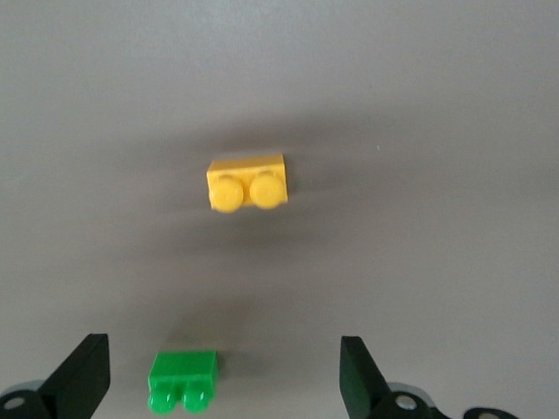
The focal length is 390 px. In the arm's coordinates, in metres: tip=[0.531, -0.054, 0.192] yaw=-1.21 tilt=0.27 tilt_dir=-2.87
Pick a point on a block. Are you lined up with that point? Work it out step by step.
Block: at (253, 181)
Spot straight below the gripper: (242, 206)
Error right in the picture ≈ 0.009 m
Error up in the picture ≈ 0.021 m
Picture right, in the arm's axes = (cos(yaw), sin(yaw)) = (cos(-1.21), sin(-1.21)) = (0.353, -0.936)
Picture up, in the arm's axes = (-sin(yaw), cos(yaw)) = (0.936, 0.353)
Move = error right × picture right + error up × picture up = 0.009 × (0.353, -0.936) + 0.021 × (0.936, 0.353) = (0.023, -0.001) m
Target = tip + move = (0.531, -0.054) + (0.023, -0.001) = (0.554, -0.055) m
Length of the move = √(0.023² + (-0.001)²) = 0.023 m
Lined up (within 0.02 m)? 0.023 ≥ 0.02, so no
